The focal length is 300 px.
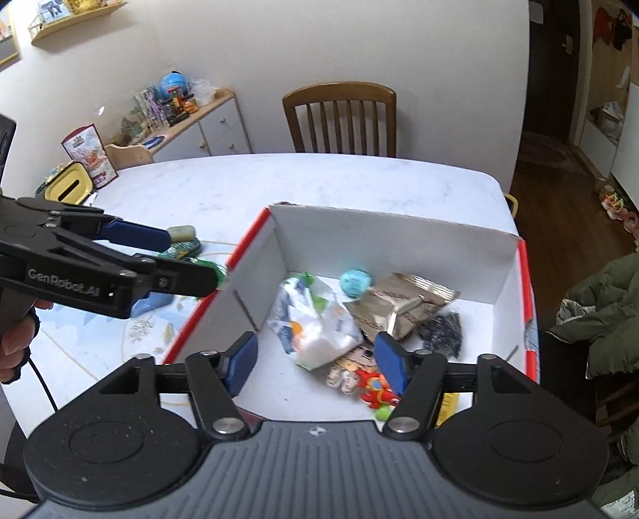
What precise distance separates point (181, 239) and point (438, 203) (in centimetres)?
41.4

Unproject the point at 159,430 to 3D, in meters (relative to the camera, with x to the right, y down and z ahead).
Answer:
(-0.033, 0.034, 0.049)

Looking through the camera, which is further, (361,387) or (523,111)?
(523,111)

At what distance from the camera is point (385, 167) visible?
54.6 centimetres

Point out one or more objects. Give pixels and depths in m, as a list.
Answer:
- teal ball (355, 282): 0.339 m
- wooden chair (341, 119): 1.101 m
- yellow tin (70, 185): 0.681 m
- pale blue printed mat (99, 339): 0.368 m
- white plastic bag (315, 327): 0.257 m
- red printed carton (90, 154): 0.715 m

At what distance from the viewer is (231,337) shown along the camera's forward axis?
0.960 feet

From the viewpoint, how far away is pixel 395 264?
1.066 feet

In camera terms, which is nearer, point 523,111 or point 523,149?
point 523,111

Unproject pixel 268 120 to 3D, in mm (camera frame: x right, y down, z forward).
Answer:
(-224, -683, 1265)

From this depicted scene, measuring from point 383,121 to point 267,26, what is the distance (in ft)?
2.061

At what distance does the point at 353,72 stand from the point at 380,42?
0.171 meters

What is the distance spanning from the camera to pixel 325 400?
0.902 ft

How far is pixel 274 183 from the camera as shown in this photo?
0.567 metres

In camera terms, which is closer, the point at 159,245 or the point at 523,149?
the point at 159,245

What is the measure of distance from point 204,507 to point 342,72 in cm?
127.5

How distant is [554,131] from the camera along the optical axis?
6.269ft

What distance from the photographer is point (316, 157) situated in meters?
0.613

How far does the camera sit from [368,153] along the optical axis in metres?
1.168
